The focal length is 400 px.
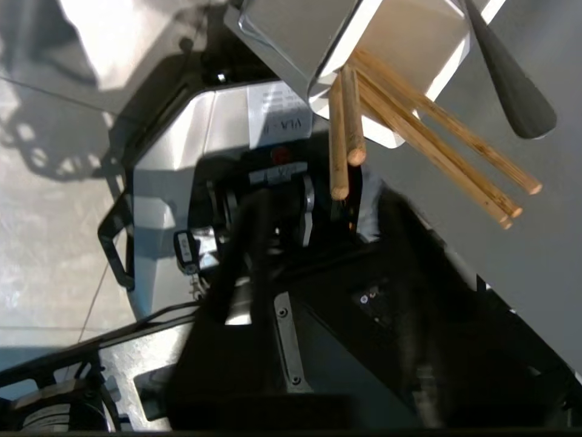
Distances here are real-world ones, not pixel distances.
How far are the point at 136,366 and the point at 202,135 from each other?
12.34 inches

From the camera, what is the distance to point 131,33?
0.673m

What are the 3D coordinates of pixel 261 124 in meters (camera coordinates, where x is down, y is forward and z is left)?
(-0.140, 0.586, 0.043)

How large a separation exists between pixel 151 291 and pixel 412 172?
1.831ft

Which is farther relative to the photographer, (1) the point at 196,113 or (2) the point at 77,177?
(2) the point at 77,177

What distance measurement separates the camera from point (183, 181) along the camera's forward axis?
0.590m

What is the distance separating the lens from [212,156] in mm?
585

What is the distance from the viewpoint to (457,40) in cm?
22.5

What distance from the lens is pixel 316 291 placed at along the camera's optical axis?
447 millimetres

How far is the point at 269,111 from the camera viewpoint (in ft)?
1.891

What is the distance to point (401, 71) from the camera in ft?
0.789

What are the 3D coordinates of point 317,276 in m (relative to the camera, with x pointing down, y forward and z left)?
(0.068, 0.462, -0.031)

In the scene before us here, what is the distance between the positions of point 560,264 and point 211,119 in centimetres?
46.4

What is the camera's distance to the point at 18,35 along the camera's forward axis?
623 mm

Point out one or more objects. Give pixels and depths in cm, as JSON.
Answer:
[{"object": "caddy", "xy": [407, 42], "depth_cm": 24.0}]

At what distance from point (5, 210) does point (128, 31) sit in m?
0.424

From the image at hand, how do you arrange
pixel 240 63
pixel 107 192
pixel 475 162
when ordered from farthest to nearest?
pixel 107 192 → pixel 240 63 → pixel 475 162

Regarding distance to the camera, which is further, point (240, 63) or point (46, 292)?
point (46, 292)
